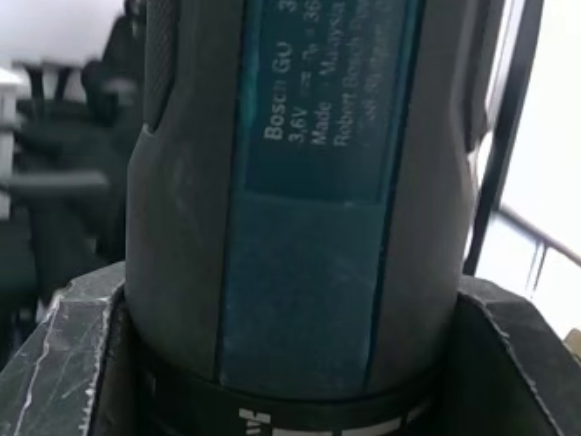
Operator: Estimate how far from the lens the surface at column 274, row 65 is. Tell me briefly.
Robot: Close to 2.4 inches.
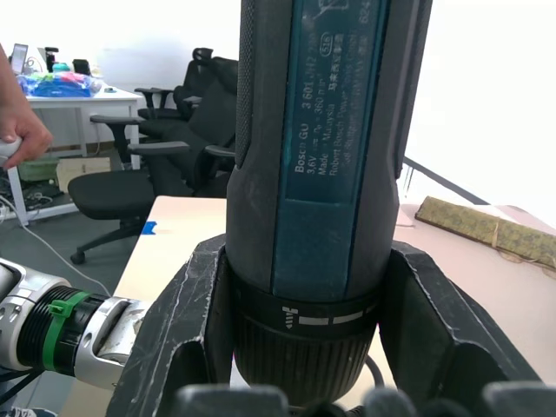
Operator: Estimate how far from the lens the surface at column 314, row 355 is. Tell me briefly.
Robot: Close to 2.9 inches.
